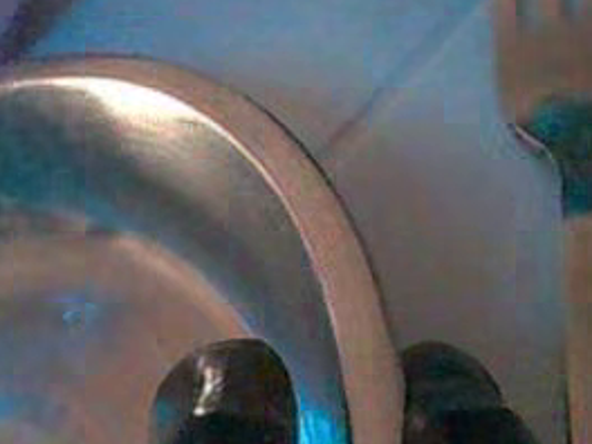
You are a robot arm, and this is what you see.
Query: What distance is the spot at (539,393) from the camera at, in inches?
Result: 4.3 inches
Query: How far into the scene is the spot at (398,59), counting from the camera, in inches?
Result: 6.5 inches
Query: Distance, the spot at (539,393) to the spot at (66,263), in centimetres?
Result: 8.6 centimetres
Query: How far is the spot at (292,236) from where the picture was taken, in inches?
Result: 4.0 inches
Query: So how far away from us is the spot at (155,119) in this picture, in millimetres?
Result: 128 millimetres
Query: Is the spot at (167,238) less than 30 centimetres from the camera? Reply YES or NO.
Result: YES
